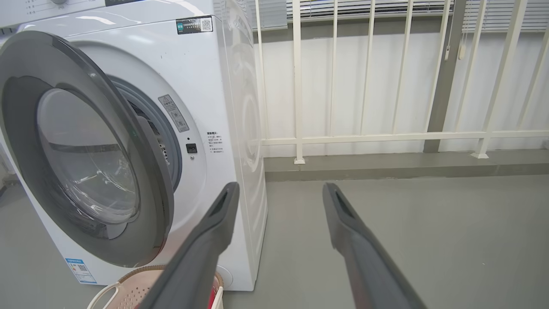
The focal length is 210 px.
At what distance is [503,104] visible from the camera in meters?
1.242

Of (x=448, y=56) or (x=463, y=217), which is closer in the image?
(x=463, y=217)

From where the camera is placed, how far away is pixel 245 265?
1.979 ft

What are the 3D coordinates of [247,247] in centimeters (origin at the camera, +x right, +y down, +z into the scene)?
(-7.3, 21.0, 58.4)

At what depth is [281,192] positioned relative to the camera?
126.6 cm

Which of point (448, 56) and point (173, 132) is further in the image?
point (448, 56)

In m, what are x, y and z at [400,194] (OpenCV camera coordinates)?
(0.705, 0.122, 1.151)

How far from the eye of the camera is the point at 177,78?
1.367 feet

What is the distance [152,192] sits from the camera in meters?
0.346

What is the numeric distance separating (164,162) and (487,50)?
5.924 ft

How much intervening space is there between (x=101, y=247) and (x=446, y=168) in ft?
5.543

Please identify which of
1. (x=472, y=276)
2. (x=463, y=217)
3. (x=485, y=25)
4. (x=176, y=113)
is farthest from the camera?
(x=485, y=25)

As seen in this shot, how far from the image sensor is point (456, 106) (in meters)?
1.371

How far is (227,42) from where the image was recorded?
17.24 inches

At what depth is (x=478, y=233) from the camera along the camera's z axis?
0.825 meters

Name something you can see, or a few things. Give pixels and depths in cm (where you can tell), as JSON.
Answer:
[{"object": "white railing", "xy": [386, 137], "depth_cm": 135.8}, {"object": "machine", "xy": [243, 189]}]

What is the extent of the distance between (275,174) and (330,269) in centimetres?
76.1

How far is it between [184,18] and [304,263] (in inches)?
30.49
